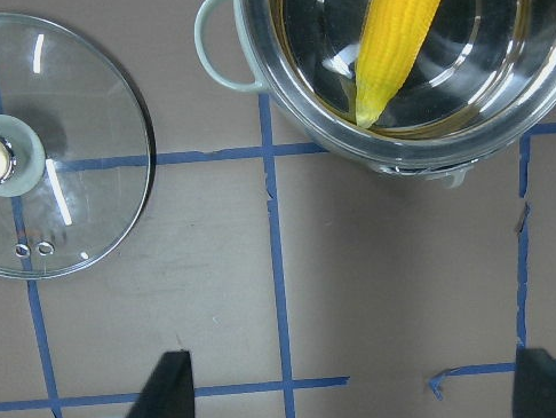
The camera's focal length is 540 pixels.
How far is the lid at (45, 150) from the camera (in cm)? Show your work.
True size ≈ 23.2 cm
Endpoints: (45, 20), (45, 277)
Apparent size = 277 − 20 = 257 px
Depth = focal length × true size ÷ apparent size = 540 × 23.2 ÷ 257 = 48.7 cm
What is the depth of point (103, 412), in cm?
54.3
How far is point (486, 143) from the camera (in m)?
0.37
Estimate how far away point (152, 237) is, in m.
0.51
